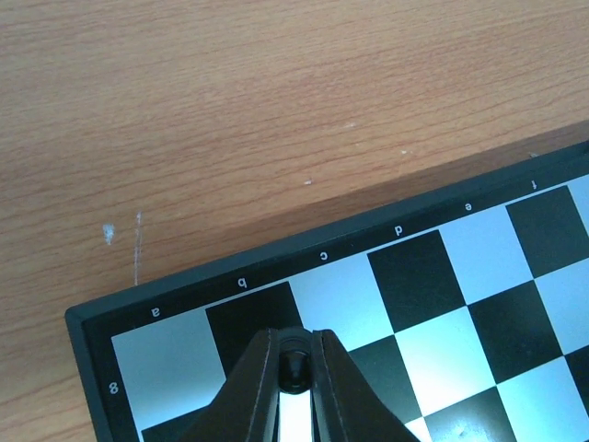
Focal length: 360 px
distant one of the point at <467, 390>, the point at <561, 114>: The point at <561, 114>
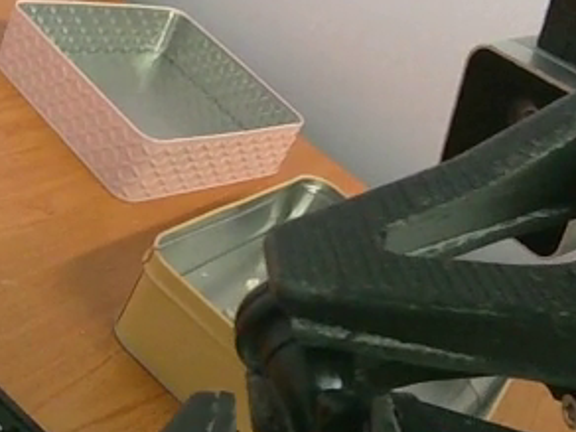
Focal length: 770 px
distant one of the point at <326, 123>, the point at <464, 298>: The point at <326, 123>
